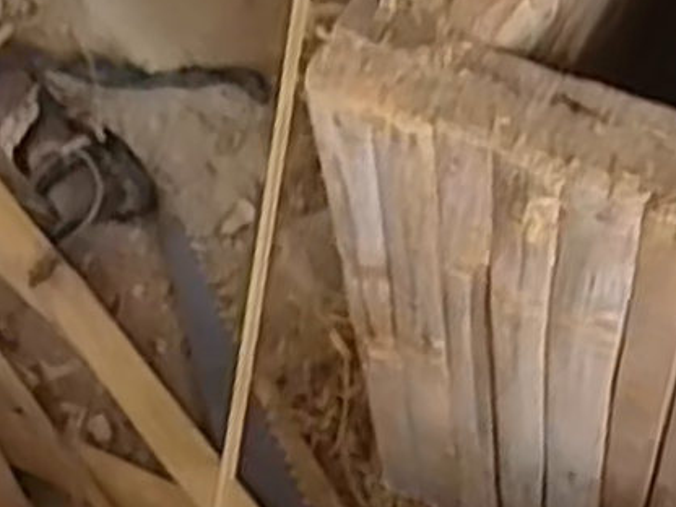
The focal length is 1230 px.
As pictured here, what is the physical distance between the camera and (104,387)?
88.8 centimetres

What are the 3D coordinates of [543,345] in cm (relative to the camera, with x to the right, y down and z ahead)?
(8.9, 4.0, 53.4)

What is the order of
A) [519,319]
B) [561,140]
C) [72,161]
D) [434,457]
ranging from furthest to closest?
[72,161], [434,457], [519,319], [561,140]

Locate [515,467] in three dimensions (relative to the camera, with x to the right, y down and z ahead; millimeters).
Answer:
(96, 115, 664)

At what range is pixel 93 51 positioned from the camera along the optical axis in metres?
1.04

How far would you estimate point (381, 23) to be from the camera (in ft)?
1.56

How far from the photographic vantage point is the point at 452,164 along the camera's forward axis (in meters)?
0.46

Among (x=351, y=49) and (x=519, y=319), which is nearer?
(x=351, y=49)

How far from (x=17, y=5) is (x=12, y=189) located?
20.9 centimetres

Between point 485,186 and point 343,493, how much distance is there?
0.41m

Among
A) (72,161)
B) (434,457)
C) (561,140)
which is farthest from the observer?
(72,161)

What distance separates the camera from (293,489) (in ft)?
2.59

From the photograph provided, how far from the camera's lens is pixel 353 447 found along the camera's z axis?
83.9 cm

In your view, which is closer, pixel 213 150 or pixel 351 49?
pixel 351 49

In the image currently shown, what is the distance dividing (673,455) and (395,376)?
15.0 centimetres

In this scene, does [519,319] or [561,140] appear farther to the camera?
[519,319]

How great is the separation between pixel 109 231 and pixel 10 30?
0.21 meters

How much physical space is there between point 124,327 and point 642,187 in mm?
554

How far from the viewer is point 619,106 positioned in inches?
17.53

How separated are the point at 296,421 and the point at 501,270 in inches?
14.52

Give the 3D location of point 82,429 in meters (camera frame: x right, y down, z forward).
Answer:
(-0.181, 0.124, 0.876)

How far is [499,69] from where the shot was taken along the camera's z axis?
0.46 m

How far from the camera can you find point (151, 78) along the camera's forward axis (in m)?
1.02
